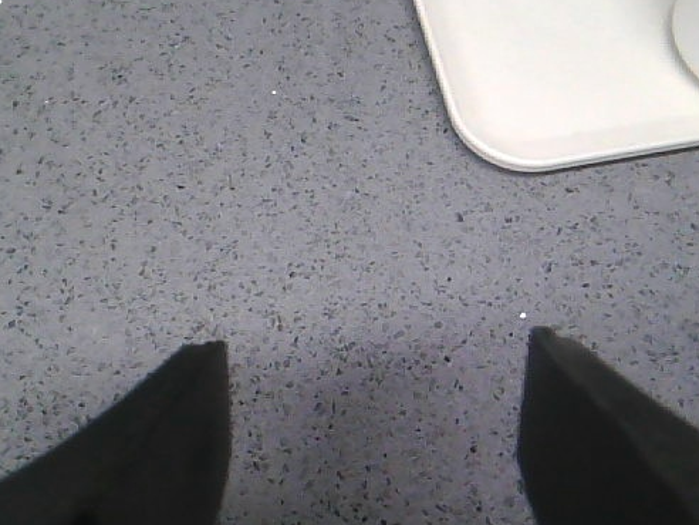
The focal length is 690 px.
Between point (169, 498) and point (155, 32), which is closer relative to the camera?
point (169, 498)

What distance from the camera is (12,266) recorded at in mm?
269

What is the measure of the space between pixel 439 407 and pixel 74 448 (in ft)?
0.603

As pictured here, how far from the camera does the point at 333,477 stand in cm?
24.3

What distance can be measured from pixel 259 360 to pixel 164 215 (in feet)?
0.233

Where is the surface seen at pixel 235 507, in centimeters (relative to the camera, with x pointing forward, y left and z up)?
(23.8, 3.8, -8.0)

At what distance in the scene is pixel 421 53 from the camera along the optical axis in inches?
12.47

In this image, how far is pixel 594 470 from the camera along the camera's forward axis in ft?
0.296

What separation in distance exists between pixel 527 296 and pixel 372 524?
0.334 feet

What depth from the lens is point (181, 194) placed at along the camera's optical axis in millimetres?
283

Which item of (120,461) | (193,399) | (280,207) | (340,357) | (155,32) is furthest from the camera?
(155,32)

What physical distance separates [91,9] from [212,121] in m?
0.083

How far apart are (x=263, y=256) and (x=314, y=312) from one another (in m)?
0.030

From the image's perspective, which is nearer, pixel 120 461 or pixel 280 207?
pixel 120 461

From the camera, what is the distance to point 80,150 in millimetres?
289

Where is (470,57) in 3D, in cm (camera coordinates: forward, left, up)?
(31.6, -5.6, 9.5)

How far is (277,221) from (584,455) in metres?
0.201

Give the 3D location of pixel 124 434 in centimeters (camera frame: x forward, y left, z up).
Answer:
(8.7, 2.7, -2.1)

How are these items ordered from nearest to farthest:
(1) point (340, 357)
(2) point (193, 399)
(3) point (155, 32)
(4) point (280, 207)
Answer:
(2) point (193, 399) < (1) point (340, 357) < (4) point (280, 207) < (3) point (155, 32)

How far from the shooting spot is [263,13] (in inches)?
12.68

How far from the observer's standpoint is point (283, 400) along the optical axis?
25.3cm

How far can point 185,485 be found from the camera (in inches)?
3.86

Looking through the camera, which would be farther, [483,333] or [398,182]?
[398,182]
